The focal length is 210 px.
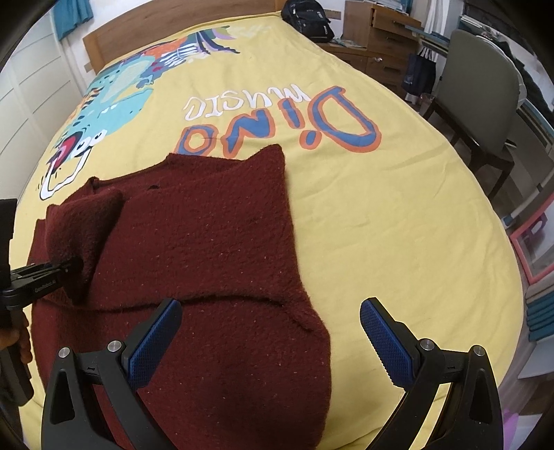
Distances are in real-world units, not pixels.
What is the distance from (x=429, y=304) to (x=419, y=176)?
0.194m

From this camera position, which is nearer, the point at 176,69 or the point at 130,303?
the point at 130,303

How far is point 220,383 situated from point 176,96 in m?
0.599

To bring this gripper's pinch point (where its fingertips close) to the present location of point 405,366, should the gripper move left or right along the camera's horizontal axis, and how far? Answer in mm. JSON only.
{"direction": "right", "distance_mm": 48}

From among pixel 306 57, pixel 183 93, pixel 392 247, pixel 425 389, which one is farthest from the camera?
pixel 306 57

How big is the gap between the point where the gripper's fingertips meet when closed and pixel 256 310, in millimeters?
71

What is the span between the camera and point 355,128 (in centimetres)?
31.5

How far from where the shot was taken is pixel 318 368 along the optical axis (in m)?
0.161

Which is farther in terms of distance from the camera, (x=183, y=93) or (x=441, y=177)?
(x=183, y=93)

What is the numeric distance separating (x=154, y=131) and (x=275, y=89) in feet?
0.916

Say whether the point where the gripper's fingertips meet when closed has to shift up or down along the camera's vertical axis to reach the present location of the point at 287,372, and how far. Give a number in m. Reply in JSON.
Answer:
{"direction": "down", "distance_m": 0.084}

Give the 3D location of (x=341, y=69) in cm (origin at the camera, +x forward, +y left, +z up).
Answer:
(49.6, -21.7, 52.7)

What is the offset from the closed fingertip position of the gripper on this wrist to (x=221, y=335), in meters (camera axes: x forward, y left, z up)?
(0.049, 0.049, -0.055)

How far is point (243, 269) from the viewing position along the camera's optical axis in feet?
0.648

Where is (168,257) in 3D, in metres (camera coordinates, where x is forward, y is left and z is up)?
(0.206, 0.111, -0.022)

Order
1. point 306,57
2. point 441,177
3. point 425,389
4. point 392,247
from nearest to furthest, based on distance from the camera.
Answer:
point 425,389, point 392,247, point 441,177, point 306,57

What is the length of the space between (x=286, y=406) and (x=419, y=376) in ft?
0.481

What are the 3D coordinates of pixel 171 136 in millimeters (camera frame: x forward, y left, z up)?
(327, 186, 182)

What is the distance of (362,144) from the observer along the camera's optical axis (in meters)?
0.291

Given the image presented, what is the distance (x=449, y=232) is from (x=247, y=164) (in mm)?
284

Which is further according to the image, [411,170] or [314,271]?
[411,170]

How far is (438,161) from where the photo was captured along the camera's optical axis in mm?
281

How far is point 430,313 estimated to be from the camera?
7.01 inches

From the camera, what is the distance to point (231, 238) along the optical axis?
0.211 meters

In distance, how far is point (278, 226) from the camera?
210 mm

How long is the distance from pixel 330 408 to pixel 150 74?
113.4cm

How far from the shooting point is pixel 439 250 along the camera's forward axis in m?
0.210
